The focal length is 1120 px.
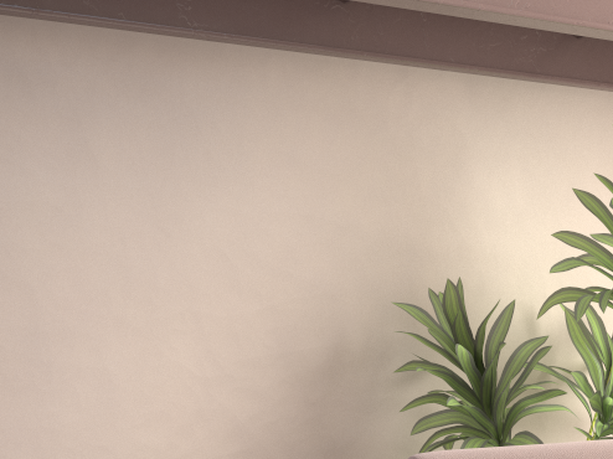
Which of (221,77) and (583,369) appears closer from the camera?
(221,77)

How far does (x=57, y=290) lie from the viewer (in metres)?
3.30

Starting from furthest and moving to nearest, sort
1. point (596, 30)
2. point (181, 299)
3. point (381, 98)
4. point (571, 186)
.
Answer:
point (571, 186), point (381, 98), point (181, 299), point (596, 30)

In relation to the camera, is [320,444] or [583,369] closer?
[320,444]

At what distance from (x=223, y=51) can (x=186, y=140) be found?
11.0 inches

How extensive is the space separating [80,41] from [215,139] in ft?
1.43

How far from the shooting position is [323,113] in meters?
3.66

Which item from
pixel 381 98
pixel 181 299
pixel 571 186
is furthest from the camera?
pixel 571 186

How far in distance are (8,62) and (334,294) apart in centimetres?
112

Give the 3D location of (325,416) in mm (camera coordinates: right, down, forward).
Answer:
(55, 583, 3615)

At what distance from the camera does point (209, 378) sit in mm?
3463

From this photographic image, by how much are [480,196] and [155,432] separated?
1.35 metres

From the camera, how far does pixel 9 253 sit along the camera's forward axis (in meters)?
3.25

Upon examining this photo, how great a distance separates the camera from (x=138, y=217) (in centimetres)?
340

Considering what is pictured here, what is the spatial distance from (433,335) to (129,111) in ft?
3.66

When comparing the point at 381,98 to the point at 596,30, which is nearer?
the point at 596,30

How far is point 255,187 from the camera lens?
11.7 feet

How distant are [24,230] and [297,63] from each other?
3.14 ft

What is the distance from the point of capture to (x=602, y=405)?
3.26 meters

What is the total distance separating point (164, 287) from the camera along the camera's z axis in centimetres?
342

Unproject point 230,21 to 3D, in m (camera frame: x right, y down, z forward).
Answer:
(-0.21, -0.56, 3.53)

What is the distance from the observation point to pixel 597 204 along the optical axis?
11.5 ft

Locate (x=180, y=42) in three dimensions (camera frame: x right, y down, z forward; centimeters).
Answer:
(-35, -50, 348)
